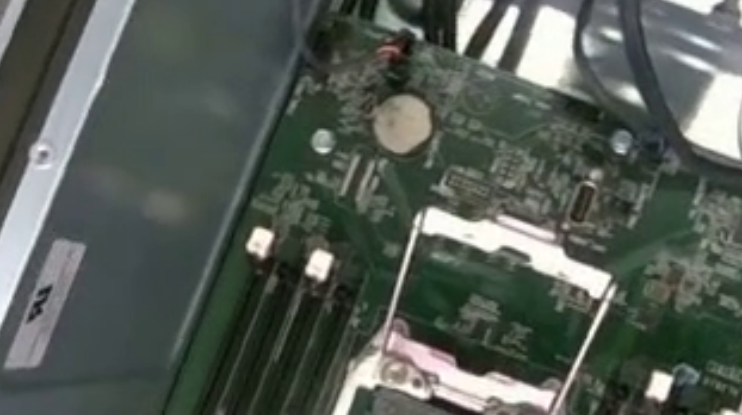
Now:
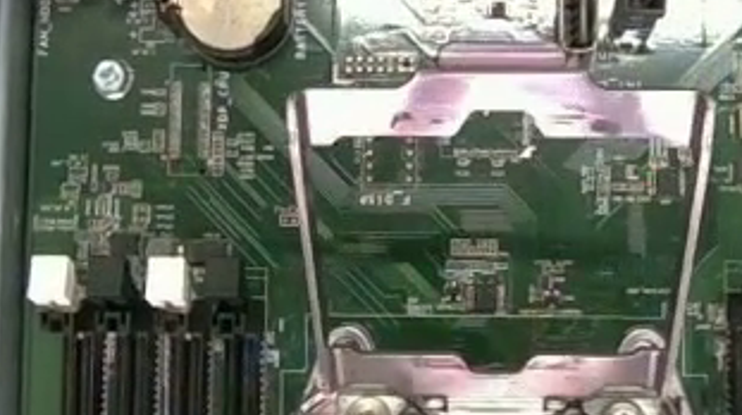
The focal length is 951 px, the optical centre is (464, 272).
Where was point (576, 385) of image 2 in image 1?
[508, 395]
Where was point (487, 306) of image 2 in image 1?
[478, 336]
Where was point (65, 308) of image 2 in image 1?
[260, 258]
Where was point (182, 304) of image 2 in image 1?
[321, 278]
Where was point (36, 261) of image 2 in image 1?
[257, 229]
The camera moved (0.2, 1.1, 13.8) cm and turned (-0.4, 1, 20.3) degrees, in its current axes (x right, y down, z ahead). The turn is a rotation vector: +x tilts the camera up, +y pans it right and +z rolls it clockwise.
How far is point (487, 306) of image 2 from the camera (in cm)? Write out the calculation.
In image 1: (478, 336)
Lens distortion: small
Without the rotation = (478, 336) rotated by (0.4, -1, -20.3) degrees = (482, 324)
Parallax in y = 324 - 306 = 18 px
Pixels from centre = 324 - 272 = 52 px
Depth = (focal length * move down - pixels from centre * move ahead) / parallax = (951 * 1.1 - 52 * 13.8) / 18 = (1046.1 - 717.6) / 18 = 328.5 / 18 = 18.2 cm
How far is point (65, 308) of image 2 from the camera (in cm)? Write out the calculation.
In image 1: (260, 258)
Lens distortion: small
Without the rotation = (260, 258) rotated by (0.4, -1, -20.3) degrees = (250, 326)
Parallax in x = 250 - 65 = 185 px
Pixels from centre = 250 - 464 = -214 px
Depth = (focal length * move right - pixels from centre * move ahead) / parallax = (951 * 0.2 - (-214) * 13.8) / 185 = (190.2 - (-2953.2)) / 185 = 3143.4 / 185 = 17.0 cm
